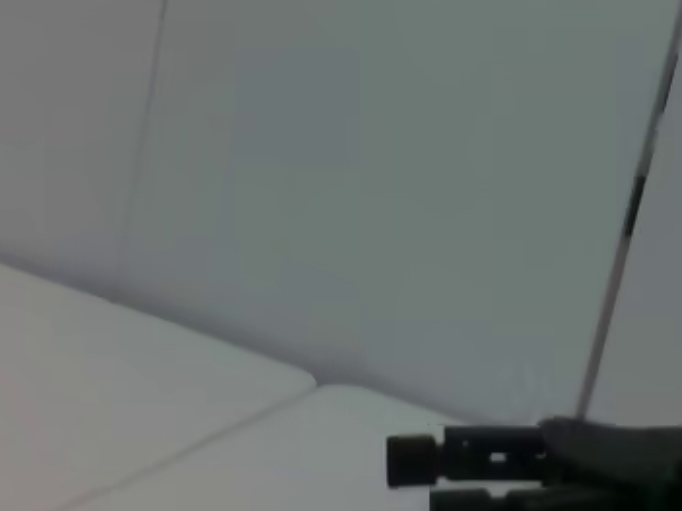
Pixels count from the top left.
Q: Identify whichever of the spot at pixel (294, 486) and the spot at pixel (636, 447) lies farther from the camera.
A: The spot at pixel (294, 486)
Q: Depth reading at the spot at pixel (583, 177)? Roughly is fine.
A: 31 inches
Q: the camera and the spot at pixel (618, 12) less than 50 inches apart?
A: Yes
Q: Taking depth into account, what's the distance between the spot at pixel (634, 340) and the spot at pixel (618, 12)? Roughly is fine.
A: 8 inches
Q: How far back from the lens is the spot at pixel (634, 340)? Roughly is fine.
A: 31 inches
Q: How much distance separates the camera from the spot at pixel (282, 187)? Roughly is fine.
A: 34 inches
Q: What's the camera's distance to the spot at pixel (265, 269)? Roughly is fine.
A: 35 inches
